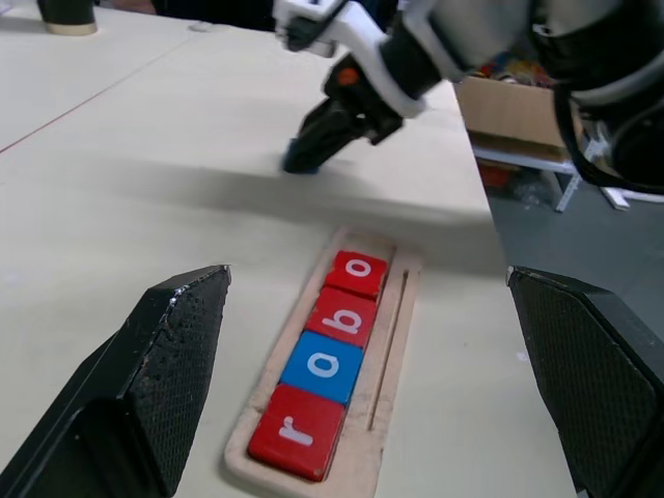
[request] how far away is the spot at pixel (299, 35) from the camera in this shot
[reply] It's 10.4in away.
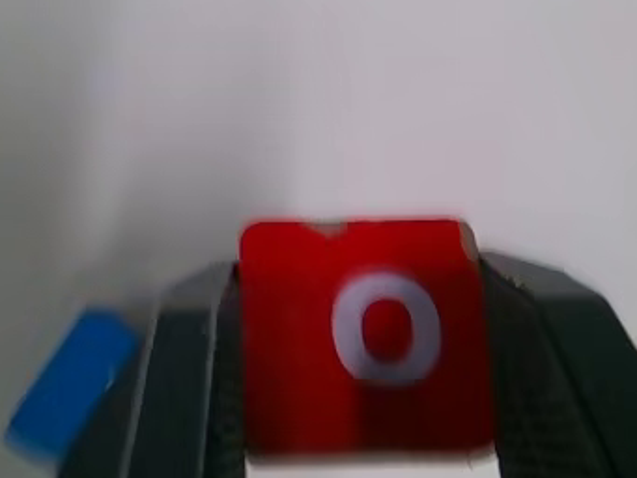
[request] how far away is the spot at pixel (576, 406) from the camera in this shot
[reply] It's 2.6in away.
